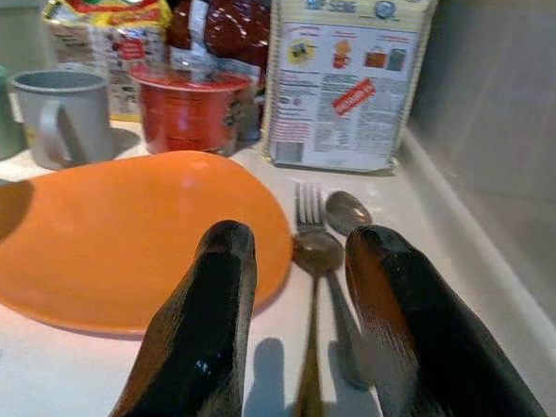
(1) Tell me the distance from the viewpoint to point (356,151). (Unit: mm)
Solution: That's 397 millimeters.
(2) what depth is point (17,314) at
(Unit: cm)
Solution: Around 19.5 centimeters.
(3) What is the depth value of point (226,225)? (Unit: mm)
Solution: Looks like 96 millimeters.
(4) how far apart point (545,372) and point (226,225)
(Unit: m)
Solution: Approximately 0.180 meters.
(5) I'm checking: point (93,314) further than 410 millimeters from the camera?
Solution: No.
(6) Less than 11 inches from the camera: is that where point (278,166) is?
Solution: No.
